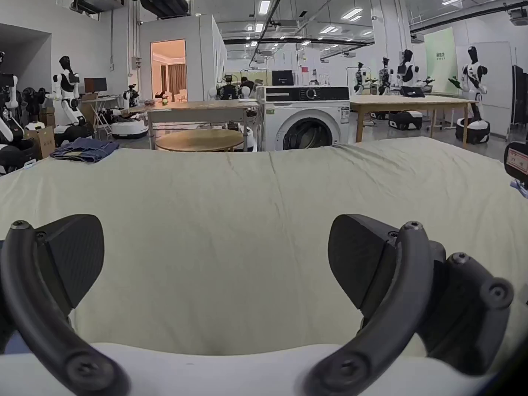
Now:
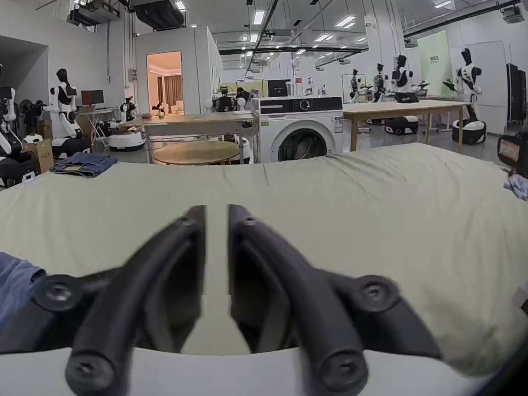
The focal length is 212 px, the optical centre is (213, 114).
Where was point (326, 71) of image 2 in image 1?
[331, 63]
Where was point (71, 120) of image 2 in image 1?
[74, 107]
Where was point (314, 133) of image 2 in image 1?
[319, 123]
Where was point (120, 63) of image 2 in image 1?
[124, 51]
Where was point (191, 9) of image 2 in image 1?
out of view
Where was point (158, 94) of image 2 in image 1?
[161, 82]
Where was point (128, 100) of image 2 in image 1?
[131, 87]
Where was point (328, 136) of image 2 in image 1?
[334, 127]
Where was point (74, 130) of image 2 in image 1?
[76, 117]
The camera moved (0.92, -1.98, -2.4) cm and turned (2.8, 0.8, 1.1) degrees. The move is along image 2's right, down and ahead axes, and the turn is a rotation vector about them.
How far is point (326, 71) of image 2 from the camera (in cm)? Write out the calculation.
Same point in image 1: (331, 63)
Lens distortion: too large to triangulate
Estimated depth ≈ 699.7 cm
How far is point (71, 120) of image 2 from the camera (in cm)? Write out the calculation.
Same point in image 1: (74, 107)
Lens distortion: too large to triangulate
Estimated depth ≈ 311.9 cm
